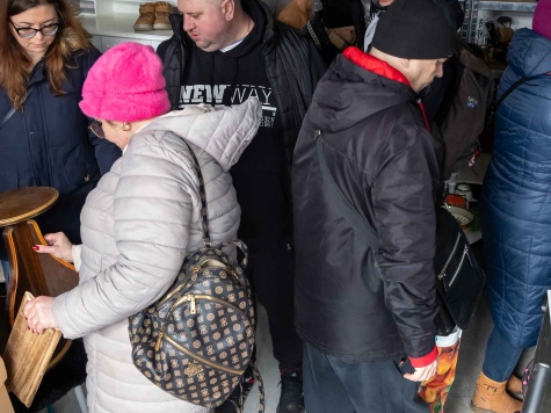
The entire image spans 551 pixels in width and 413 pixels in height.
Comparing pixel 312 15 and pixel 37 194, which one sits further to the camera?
pixel 312 15

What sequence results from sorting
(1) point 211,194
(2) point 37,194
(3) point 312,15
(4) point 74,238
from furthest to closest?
(3) point 312,15 → (4) point 74,238 → (2) point 37,194 → (1) point 211,194

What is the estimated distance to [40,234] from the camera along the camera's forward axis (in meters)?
1.99

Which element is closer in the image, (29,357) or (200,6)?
(29,357)

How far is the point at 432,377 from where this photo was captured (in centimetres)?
175

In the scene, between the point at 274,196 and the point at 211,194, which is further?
the point at 274,196

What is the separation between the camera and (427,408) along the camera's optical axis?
1.81 metres

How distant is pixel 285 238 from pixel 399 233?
97 cm

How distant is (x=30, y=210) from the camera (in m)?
1.83

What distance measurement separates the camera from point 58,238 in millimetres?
1852

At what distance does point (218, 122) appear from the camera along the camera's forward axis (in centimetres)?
152

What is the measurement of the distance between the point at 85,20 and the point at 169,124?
7.89 feet

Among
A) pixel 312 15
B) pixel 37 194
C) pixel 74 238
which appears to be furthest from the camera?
pixel 312 15

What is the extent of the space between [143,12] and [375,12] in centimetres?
127

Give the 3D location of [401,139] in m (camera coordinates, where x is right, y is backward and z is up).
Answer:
(0.26, -1.47, 0.14)

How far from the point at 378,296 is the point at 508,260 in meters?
0.78

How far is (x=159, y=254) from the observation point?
4.62 feet

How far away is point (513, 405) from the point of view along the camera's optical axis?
8.41 feet

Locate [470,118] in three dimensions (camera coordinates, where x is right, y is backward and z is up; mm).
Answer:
(633, -2292, 285)

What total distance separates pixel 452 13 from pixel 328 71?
3.76ft

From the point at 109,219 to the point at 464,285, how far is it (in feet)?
2.85

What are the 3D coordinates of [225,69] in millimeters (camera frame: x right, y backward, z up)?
(-165, -2348, 456)

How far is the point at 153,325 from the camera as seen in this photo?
151 cm
